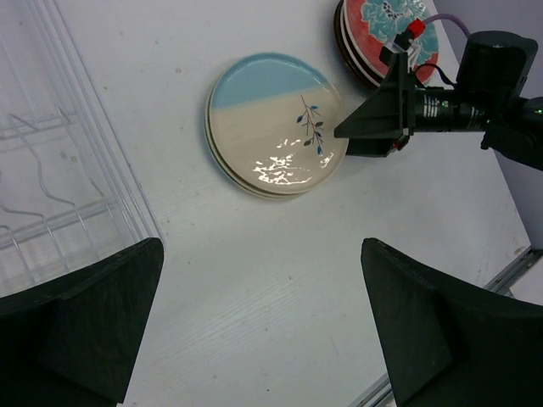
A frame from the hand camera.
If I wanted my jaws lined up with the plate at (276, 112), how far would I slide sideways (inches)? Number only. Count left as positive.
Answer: -0.4
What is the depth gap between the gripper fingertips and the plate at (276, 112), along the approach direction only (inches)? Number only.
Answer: 13.0
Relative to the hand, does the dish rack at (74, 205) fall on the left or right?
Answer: left
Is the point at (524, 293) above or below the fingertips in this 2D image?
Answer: below
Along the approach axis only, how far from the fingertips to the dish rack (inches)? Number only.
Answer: 6.1
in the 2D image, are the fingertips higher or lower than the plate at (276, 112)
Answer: lower
